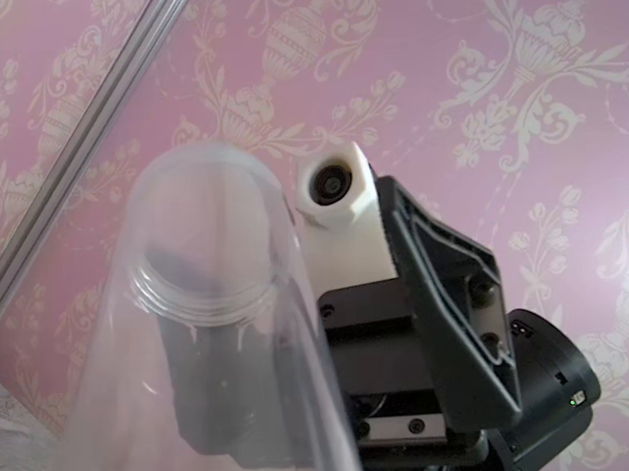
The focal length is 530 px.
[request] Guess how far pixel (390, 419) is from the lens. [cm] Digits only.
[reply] 20.9
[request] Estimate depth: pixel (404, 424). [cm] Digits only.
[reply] 20.6
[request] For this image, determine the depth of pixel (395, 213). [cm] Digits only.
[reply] 16.0
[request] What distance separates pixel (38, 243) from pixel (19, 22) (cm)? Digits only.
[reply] 34.7
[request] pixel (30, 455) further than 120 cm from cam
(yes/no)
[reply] No.
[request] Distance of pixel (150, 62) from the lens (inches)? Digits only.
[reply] 32.9
